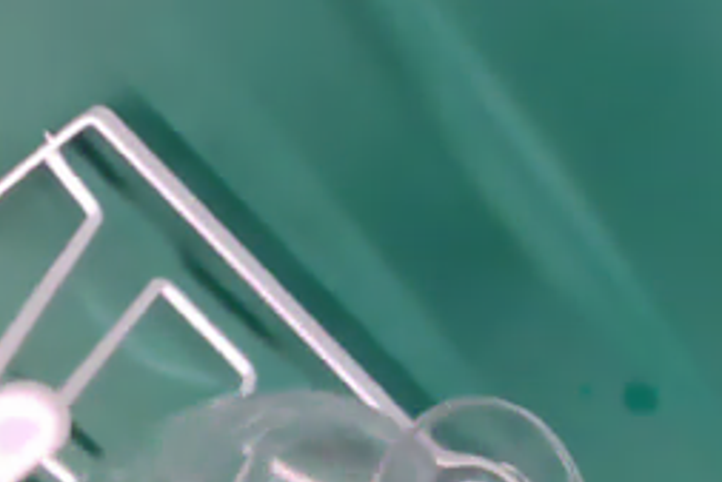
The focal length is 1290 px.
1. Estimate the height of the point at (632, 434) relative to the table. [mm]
0 millimeters
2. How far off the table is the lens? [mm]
422 millimeters
